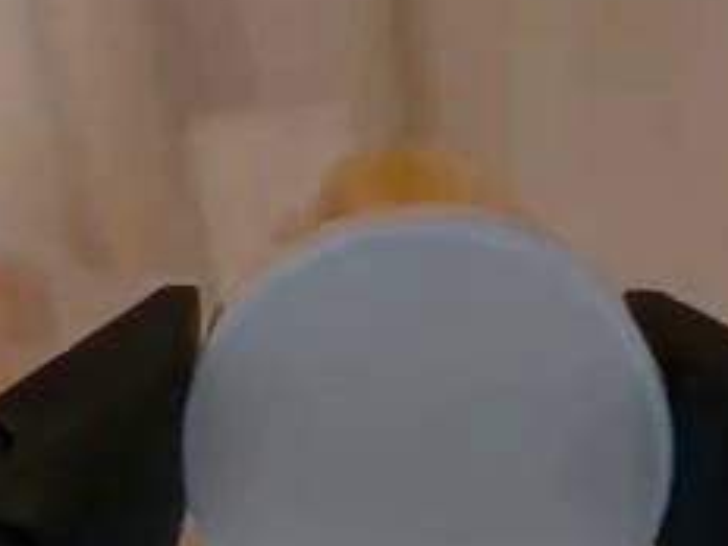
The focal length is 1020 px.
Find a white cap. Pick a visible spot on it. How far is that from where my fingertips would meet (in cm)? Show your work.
Where the fingertips would meet: at (422, 352), depth ≈ 11.0 cm
White cap: at (428, 447), depth ≈ 9.1 cm
Forward = object depth - fingertip depth = 9.1 - 11.0 = -1.9 cm
Right of the fingertips ≈ -0.1 cm
Down from the fingertips ≈ 0.5 cm
Total distance = sqrt(forward^2 + right^2 + down^2) = sqrt((-1.9)^2 + (-0.1)^2 + 0.5^2) = 2.0 cm
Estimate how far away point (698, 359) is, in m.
0.088
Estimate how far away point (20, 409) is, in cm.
7.7
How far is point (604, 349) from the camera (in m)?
0.087
